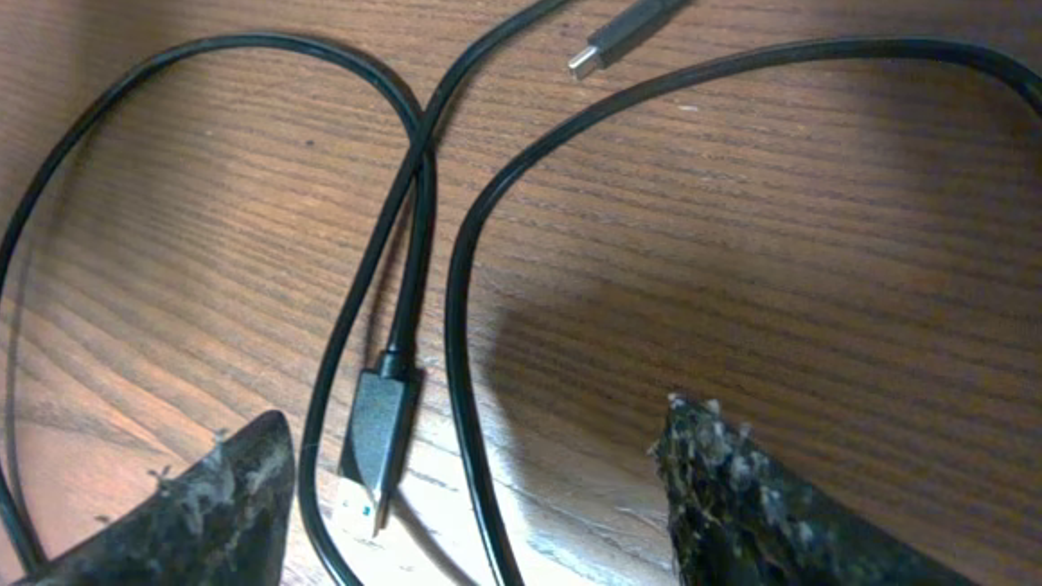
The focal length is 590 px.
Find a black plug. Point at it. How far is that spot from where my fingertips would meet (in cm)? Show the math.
Where the fingertips would meet: pixel (460, 474), depth ≈ 9.5 cm
Black plug: pixel (385, 403), depth ≈ 14.5 cm
Forward = object depth - fingertip depth = 14.5 - 9.5 = 5.0 cm
Right of the fingertips ≈ -1.9 cm
Down from the fingertips ≈ 0.1 cm
Distance = √(forward² + right² + down²) = √(5.0² + (-1.9)² + 0.1²) = 5.3 cm
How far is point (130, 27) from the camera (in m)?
0.211
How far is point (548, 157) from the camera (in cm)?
14.6
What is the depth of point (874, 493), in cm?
11.1
